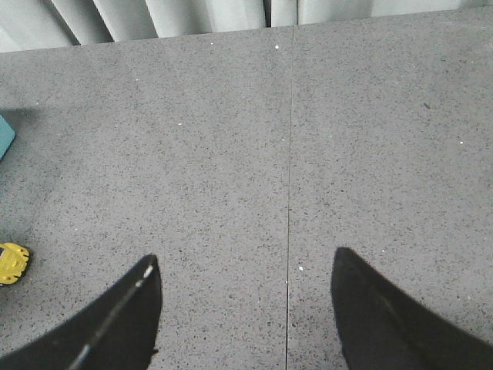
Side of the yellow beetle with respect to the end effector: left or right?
left
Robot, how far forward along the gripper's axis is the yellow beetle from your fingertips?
~26.7 centimeters
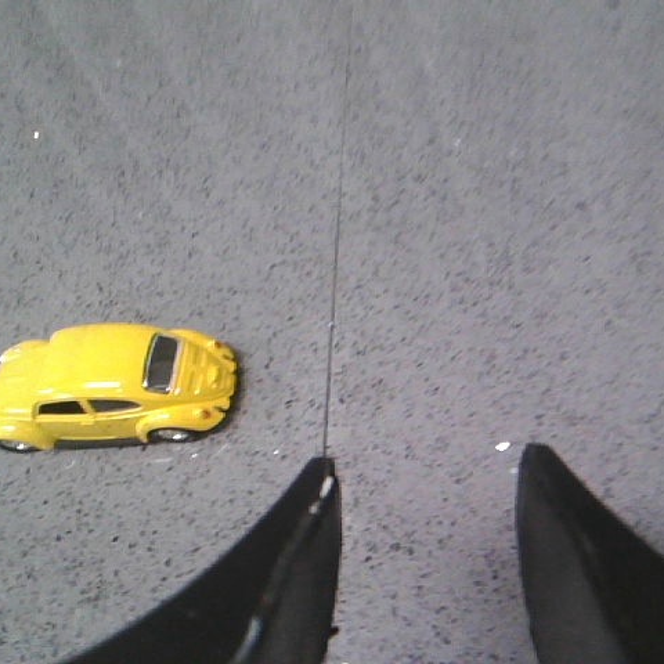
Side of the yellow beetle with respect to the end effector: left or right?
left
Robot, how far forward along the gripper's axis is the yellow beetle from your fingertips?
~14.3 centimeters
